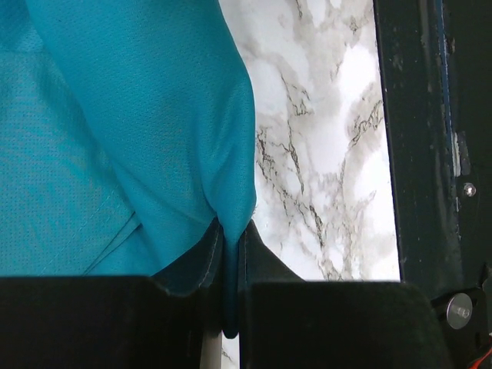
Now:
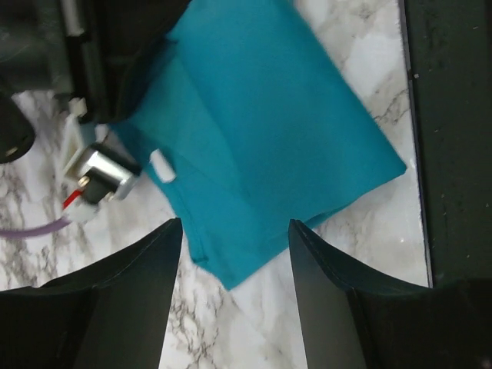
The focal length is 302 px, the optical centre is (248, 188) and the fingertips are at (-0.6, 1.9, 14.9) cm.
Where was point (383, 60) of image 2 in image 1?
[367, 71]
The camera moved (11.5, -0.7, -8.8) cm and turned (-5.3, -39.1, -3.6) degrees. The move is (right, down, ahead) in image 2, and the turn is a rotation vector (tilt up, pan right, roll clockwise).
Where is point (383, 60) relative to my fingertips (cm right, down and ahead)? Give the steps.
Match in image 1: (367, 71)
Lens distortion: small
Corrected for the turn = (367, 71) rotated by (5.3, 39.1, 3.6) degrees = (839, -71)
Shift in x = 839 - 383 = 456 px
Pixels from centre = 839 - 248 = 591 px
Depth = (focal length * move right - pixels from centre * move ahead) / shift = (302 * 11.5 - 591 * (-8.8)) / 456 = (3473 - (-5200.8)) / 456 = 8673.8 / 456 = 19.0 cm
Right of the camera ≈ 8.7 cm
Down from the camera ≈ -8.1 cm
From the fingertips = (right, down, depth) - fingertips = (8.7, -8.1, 19.0) - (-0.6, 1.9, 14.9) = (9.3, -10.0, 4.1) cm
Between the fingers? no
